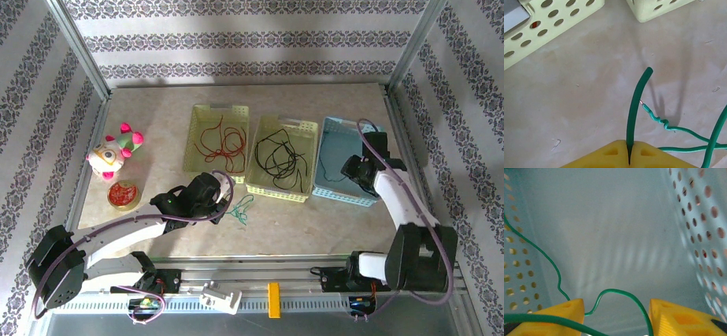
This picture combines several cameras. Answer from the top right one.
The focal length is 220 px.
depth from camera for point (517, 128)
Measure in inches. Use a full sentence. The depth of point (517, 128) is 7.1 inches.
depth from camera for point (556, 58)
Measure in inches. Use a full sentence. The depth of point (556, 58) is 7.4 inches.
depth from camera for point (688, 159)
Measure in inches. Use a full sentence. The depth of point (688, 159) is 6.8 inches.
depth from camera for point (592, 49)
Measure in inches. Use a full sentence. The depth of point (592, 49) is 7.5 inches.
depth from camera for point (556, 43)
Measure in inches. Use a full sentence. The depth of point (556, 43) is 7.5 inches.
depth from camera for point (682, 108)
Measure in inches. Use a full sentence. The depth of point (682, 108) is 7.1 inches.
